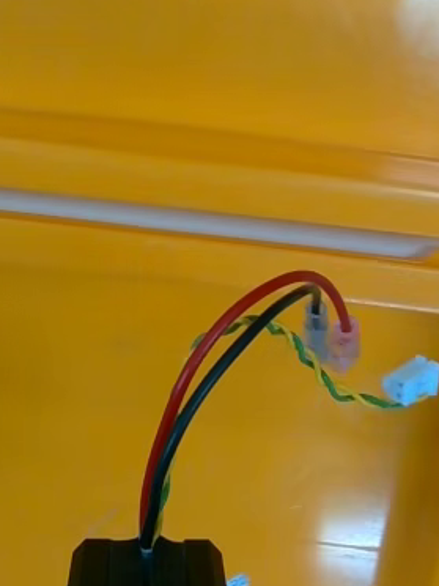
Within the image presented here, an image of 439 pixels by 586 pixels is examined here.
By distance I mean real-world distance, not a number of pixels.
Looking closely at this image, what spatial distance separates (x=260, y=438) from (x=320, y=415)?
0.029 meters

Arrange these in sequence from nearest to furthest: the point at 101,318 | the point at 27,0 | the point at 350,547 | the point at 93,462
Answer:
the point at 27,0
the point at 101,318
the point at 93,462
the point at 350,547

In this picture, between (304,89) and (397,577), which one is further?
(397,577)

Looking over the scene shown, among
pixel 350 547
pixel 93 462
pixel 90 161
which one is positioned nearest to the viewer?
pixel 90 161

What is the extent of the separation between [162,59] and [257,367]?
135 mm

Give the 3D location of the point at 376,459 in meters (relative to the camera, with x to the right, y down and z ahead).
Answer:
(0.070, 0.075, 0.295)

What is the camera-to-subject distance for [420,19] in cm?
23.5

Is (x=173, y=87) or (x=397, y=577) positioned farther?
(x=397, y=577)

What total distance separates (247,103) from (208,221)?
73 mm

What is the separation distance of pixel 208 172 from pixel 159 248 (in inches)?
1.07

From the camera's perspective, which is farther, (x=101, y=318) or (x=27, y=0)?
(x=101, y=318)

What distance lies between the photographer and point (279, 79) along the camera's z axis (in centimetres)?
23.7

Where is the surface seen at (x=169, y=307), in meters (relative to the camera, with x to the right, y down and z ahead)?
(-0.022, 0.006, 0.264)

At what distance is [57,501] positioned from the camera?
0.291 metres

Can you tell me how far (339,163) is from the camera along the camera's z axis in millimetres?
231

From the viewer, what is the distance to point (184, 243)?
7.42 inches

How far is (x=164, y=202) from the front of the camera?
7.29 inches

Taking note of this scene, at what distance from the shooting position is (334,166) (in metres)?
0.219

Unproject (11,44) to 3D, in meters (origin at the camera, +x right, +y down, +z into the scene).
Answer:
(-0.079, -0.095, 0.225)

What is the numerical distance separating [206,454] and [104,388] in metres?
0.056

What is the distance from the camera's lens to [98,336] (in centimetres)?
26.6

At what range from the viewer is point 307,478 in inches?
11.65

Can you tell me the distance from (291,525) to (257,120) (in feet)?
0.615
